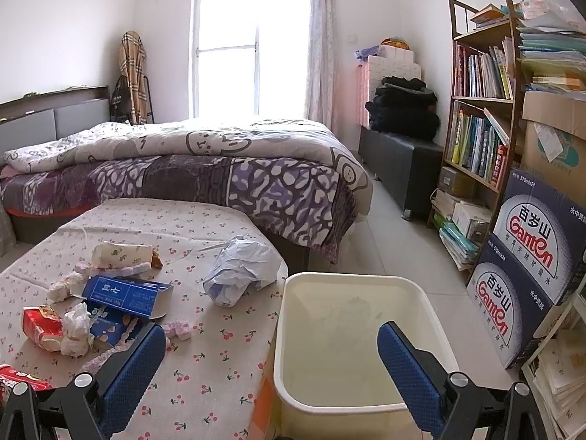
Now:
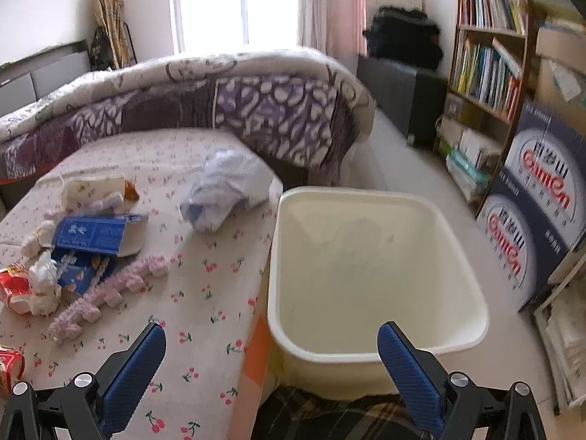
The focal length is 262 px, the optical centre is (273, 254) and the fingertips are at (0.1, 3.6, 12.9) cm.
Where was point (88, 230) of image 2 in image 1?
[121, 291]
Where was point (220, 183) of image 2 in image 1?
[238, 268]
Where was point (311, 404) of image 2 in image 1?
out of view
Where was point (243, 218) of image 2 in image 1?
[254, 297]
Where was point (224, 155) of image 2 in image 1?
[242, 242]
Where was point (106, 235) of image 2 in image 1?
[139, 299]
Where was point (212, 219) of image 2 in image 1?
[230, 297]
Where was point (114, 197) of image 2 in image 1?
[144, 266]
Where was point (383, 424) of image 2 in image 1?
out of view
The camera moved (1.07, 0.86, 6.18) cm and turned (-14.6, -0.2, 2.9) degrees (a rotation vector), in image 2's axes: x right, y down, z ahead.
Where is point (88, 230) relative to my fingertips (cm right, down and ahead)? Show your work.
In image 1: (121, 291)
Lens distortion: too large to triangulate
Estimated depth ≈ 23.2 cm
Right of the camera ≈ -20.1 cm
Down from the camera ≈ -2.5 cm
Offset = (right, down, depth) - fingertips = (-20.1, -2.5, 23.2) - (0.1, 3.6, 12.9) = (-20.2, -6.1, 10.3) cm
Would the fingertips close on that exact spot? no
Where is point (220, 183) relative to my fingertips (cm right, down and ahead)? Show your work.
In image 1: (238, 268)
Lens distortion: too large to triangulate
Estimated depth ≈ 25.1 cm
Right of the camera ≈ -5.3 cm
Down from the camera ≈ -7.0 cm
Offset = (right, down, depth) - fingertips = (-5.3, -7.0, 25.1) - (0.1, 3.6, 12.9) = (-5.4, -10.6, 12.2) cm
Would the fingertips close on that exact spot? no
